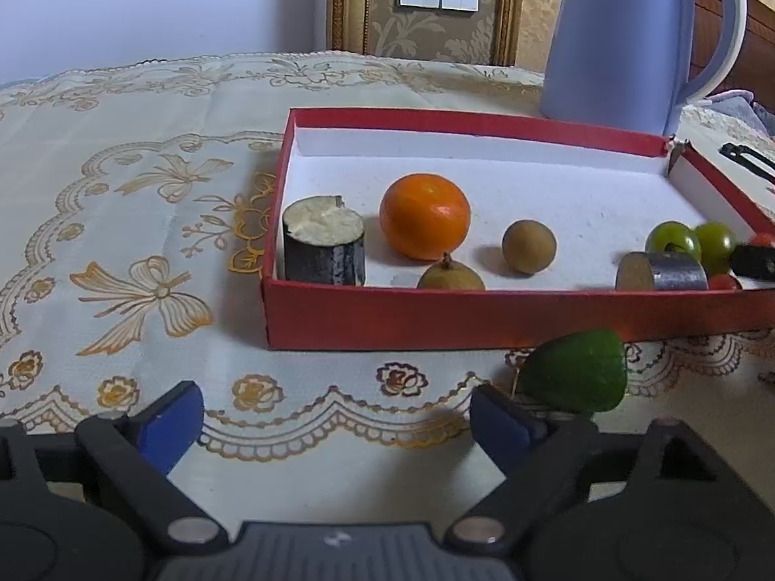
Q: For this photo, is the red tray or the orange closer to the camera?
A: the orange
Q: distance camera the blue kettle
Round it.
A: 14in
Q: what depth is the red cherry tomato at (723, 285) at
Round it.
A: 7in
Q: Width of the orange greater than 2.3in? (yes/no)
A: no
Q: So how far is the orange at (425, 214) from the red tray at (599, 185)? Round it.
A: 7in
